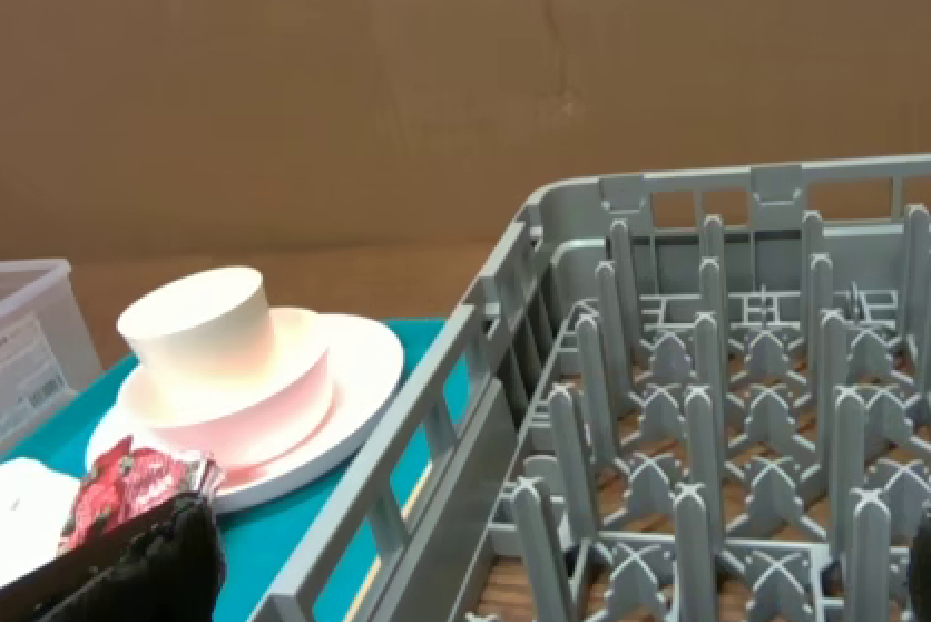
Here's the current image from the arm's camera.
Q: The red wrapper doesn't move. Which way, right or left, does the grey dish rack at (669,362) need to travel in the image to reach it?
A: left
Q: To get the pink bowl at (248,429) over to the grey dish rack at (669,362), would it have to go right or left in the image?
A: right
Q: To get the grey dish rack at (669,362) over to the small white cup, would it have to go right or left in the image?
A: left
